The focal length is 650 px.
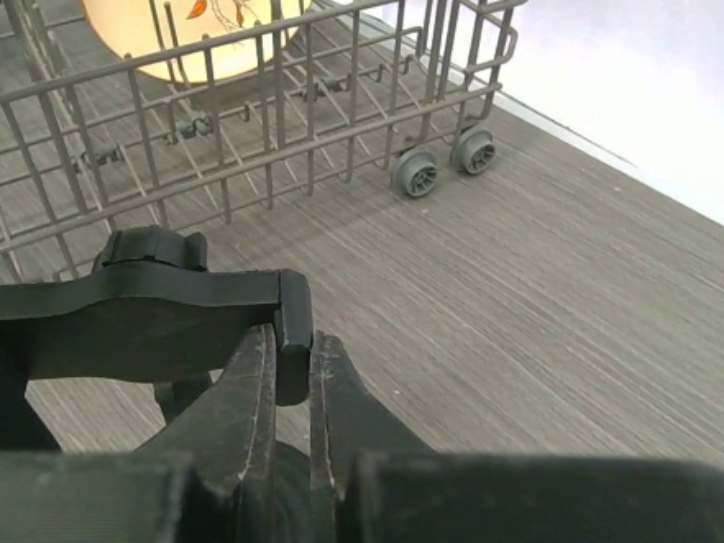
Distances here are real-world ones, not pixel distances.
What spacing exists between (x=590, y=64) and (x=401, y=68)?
0.159m

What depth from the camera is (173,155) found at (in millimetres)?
495

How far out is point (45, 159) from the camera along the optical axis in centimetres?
48.3

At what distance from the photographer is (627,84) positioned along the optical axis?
51.1cm

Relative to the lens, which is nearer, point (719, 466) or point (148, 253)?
point (148, 253)

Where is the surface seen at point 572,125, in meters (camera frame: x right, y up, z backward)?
(0.177, 0.124, -0.561)

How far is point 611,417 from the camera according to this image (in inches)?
14.21

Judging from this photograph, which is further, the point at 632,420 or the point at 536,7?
the point at 536,7

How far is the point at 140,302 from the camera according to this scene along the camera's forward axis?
0.137 m

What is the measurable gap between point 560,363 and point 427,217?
0.139 meters

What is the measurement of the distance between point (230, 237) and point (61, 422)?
165 millimetres

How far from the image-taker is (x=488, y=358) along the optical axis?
1.260 feet

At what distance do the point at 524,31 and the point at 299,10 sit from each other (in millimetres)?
190

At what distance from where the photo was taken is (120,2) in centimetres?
45.6

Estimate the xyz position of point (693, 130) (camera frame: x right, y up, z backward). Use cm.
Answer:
(24.3, 10.4, -49.3)

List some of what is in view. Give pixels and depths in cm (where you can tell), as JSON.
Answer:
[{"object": "bracket", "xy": [132, 327], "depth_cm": 14.2}, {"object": "dish rack", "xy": [435, 77]}]

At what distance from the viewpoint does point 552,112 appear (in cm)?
56.8
